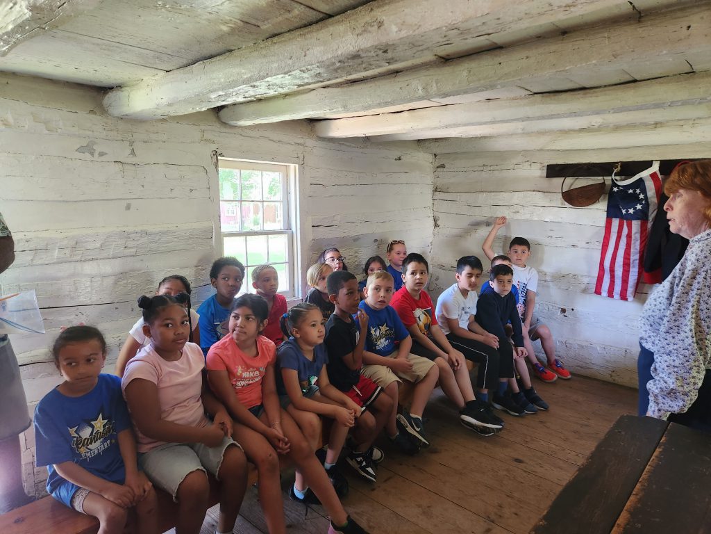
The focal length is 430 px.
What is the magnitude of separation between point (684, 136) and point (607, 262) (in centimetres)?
121

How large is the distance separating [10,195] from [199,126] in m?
1.19

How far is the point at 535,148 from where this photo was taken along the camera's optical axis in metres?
4.21

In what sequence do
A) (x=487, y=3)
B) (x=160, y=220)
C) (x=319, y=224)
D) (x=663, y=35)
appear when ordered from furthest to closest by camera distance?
(x=319, y=224), (x=160, y=220), (x=663, y=35), (x=487, y=3)

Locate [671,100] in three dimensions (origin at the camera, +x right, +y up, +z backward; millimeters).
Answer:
(1649, 869, -2271)

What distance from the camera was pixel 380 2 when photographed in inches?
53.7

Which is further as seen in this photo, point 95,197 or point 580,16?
point 95,197

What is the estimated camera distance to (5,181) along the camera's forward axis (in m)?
2.22

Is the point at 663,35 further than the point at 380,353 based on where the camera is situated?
No

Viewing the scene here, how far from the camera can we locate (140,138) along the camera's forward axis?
106 inches

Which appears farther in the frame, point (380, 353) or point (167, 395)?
point (380, 353)

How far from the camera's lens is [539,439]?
309 centimetres

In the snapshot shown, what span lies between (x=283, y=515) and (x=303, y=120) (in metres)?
2.93

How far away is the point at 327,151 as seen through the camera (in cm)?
396

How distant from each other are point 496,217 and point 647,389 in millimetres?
3119

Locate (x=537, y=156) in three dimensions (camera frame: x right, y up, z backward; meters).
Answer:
(1.86, 1.12, -4.44)

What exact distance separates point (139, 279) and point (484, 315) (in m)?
2.58

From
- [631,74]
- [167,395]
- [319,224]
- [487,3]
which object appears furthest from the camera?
[319,224]

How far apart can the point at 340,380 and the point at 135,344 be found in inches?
44.8

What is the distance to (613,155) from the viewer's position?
13.1 feet

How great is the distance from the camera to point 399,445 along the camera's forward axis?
2836mm

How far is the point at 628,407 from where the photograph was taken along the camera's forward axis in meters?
3.71

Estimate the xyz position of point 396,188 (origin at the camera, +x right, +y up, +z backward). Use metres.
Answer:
(0.45, 0.85, -4.71)
